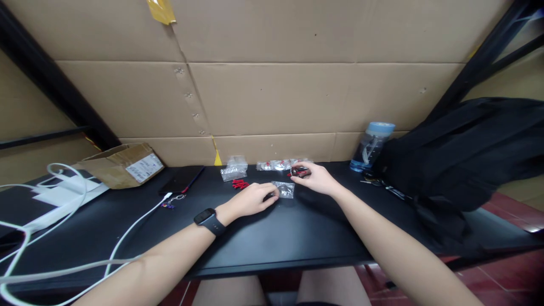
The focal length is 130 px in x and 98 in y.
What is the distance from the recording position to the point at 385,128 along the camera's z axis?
0.42 m

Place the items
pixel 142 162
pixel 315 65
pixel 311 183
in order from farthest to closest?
pixel 142 162 > pixel 315 65 > pixel 311 183

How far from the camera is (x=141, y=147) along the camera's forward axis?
45.8 cm

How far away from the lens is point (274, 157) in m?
0.57

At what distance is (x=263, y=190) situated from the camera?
33.7 cm

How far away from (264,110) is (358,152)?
0.41 metres

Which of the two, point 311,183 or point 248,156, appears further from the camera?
point 248,156

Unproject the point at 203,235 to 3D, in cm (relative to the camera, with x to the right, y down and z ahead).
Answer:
(-13.8, 20.8, 24.7)

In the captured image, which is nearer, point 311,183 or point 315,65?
point 311,183

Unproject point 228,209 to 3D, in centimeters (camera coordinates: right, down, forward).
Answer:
(-10.8, 16.8, 29.0)

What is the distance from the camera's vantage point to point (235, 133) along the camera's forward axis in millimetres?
493

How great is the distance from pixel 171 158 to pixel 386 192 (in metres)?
0.80

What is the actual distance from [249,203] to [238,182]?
162 millimetres

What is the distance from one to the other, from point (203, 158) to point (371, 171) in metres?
0.66

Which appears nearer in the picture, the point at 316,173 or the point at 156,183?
the point at 316,173

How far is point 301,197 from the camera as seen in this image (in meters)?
0.40

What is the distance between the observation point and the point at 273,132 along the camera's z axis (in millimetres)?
503

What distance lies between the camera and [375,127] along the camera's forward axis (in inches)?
16.85

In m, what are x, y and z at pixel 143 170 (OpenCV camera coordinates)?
(-0.455, 0.086, 0.451)

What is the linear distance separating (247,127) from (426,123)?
0.61m

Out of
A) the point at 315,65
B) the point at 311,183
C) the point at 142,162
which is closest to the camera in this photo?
the point at 311,183

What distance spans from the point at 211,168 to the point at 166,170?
0.20m

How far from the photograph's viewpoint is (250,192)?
0.33 metres
